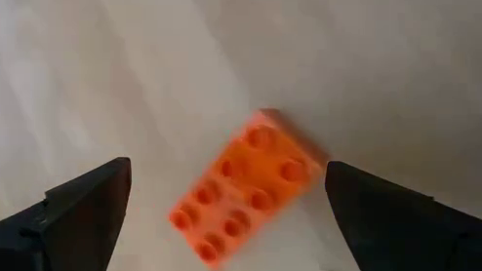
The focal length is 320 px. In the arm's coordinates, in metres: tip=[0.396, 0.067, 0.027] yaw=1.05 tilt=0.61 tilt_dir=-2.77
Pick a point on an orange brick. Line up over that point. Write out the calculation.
Orange brick: pixel (248, 184)
Spot straight below the gripper: (251, 170)
Gap right in the image ≈ -0.001 m
Gap up in the image ≈ -0.006 m
Image right, in the arm's axes = (cos(yaw), sin(yaw)) = (cos(1.05), sin(1.05)) = (0.498, 0.867)
Image up, in the arm's axes = (-sin(yaw), cos(yaw)) = (-0.867, 0.498)
Move = gap right × image right + gap up × image up = -0.001 × (0.498, 0.867) + (-0.006) × (-0.867, 0.498) = (0.005, -0.004) m
New position = tip + move = (0.396, 0.067) + (0.005, -0.004) = (0.401, 0.063) m
Distance to move = √(0.005² + (-0.004)²) = 0.006 m
Lined up before the move (within 0.02 m)? 0.006 < 0.02, so yes
